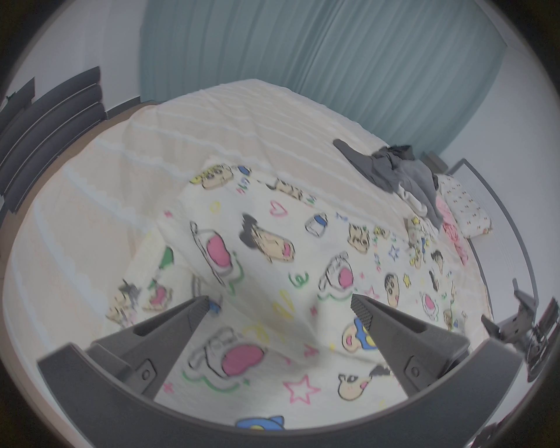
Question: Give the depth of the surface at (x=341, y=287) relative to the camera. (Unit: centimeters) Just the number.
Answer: 14

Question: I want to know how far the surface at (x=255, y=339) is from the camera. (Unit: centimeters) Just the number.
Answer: 8

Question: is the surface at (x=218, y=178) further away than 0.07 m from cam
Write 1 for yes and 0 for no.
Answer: 1

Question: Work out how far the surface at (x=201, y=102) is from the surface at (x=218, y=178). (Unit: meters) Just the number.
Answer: 0.33

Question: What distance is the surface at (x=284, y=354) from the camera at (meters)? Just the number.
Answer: 0.08

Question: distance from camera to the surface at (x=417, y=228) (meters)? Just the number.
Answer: 0.25

